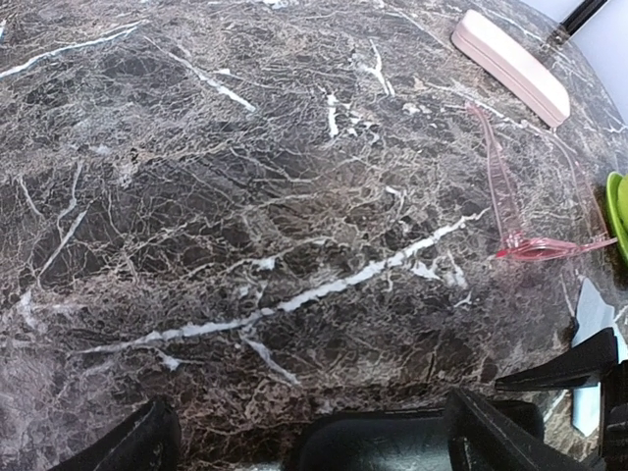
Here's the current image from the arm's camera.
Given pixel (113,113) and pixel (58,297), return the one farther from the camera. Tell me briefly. I think pixel (113,113).
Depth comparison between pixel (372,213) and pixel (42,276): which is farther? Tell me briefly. Pixel (372,213), I'd say.
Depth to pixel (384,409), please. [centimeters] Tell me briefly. It's 16.5 cm away.
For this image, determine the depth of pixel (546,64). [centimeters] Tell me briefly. Depth: 37.8 cm.
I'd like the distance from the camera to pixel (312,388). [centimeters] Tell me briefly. Around 16.1 cm.
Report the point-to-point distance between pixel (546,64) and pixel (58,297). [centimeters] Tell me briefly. My estimate is 62.6 cm.
